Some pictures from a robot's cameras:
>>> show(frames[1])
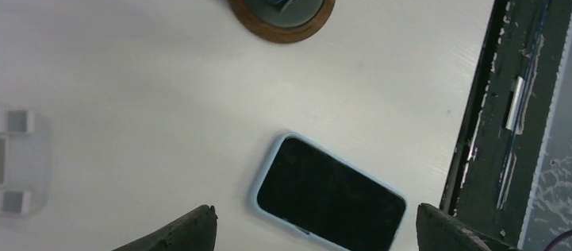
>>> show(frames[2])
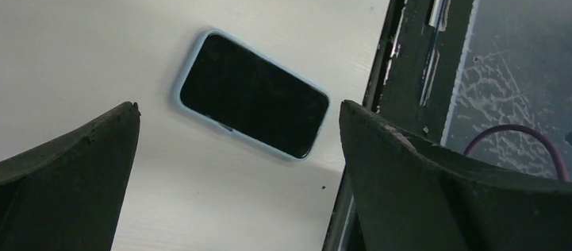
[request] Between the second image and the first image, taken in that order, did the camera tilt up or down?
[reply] up
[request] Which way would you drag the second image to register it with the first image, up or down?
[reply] down
